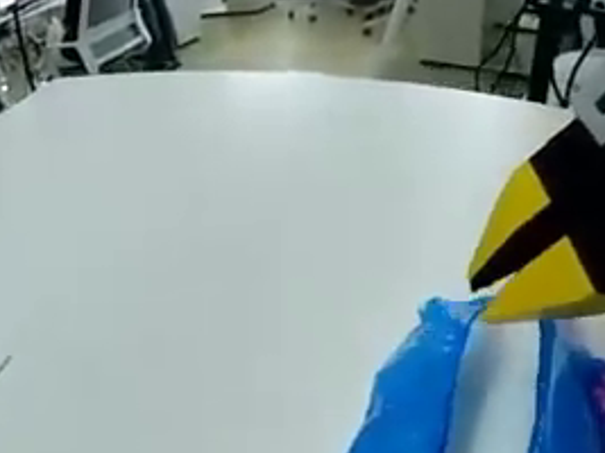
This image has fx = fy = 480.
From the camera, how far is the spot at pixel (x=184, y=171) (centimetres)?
Its depth is about 42.4 centimetres.
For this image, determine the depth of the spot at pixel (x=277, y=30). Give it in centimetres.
Close to 378.4 centimetres.
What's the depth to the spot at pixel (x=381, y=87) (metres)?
About 0.514 metres.
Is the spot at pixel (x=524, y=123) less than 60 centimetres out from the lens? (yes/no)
Yes.
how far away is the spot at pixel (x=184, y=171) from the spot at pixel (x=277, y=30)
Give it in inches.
About 146.1 inches, straight-line.
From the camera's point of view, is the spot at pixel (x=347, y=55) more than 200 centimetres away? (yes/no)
Yes.
